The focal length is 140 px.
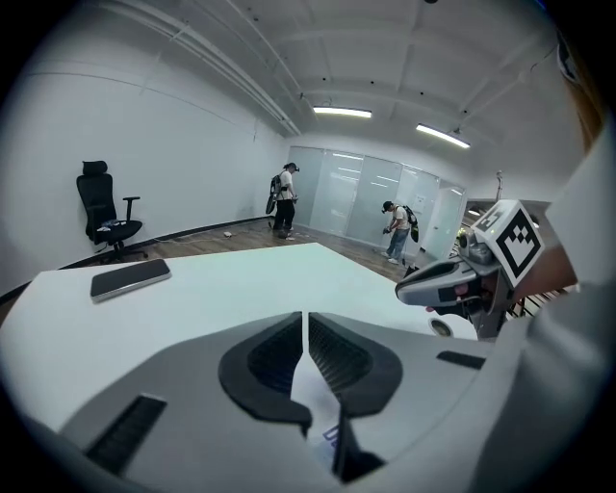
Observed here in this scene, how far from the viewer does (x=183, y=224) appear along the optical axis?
2.039 metres

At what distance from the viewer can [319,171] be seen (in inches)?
158.71

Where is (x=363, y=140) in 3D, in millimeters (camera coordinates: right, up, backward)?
(1615, 2928, -3411)

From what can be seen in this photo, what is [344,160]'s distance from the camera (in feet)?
12.249

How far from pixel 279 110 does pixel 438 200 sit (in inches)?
187.34

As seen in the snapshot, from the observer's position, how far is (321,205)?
425.1 centimetres

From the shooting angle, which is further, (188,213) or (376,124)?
(376,124)

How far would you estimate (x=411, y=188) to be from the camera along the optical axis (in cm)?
335.9

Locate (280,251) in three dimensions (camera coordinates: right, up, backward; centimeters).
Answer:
(-8.1, -2.5, -45.6)

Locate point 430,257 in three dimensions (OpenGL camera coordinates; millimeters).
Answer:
(3888, -428, -3689)

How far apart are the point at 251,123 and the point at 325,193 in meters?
2.661

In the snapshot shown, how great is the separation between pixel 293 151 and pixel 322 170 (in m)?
1.182

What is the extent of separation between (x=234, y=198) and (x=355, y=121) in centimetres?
394.8

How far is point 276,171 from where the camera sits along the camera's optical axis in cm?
415.5

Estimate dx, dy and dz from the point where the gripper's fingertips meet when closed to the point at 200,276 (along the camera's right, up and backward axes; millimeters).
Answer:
(-217, -12, -138)

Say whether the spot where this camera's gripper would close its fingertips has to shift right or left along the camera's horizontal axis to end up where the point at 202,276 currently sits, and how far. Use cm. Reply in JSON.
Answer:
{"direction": "left", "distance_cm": 21.4}

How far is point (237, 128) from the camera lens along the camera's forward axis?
233.7 cm

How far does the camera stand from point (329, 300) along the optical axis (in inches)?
11.23

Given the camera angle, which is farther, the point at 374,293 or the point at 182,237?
the point at 182,237

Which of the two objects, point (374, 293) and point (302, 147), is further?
point (302, 147)

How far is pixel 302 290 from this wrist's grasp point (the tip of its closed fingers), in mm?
197

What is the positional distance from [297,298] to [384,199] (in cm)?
427.6

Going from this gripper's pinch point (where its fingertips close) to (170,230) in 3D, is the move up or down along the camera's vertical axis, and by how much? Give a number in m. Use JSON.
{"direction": "up", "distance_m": 0.269}

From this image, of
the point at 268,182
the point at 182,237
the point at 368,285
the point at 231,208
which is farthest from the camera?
the point at 268,182

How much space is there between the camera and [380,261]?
116.13 inches

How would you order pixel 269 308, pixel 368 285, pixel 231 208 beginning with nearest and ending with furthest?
pixel 269 308 < pixel 368 285 < pixel 231 208

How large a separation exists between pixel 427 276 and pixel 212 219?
325.3 centimetres
